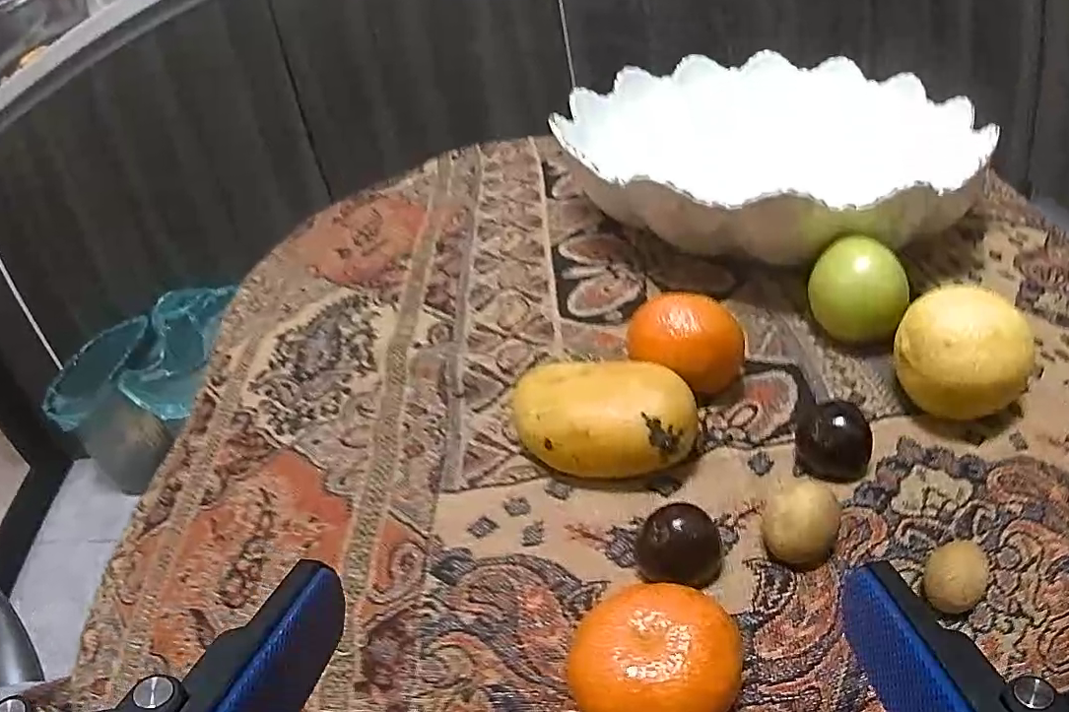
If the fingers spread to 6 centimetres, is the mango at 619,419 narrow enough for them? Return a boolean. true
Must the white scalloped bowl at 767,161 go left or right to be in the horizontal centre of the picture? left
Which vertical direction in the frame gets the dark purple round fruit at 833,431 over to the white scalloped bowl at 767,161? up
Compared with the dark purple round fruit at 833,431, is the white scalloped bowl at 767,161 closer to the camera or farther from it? farther
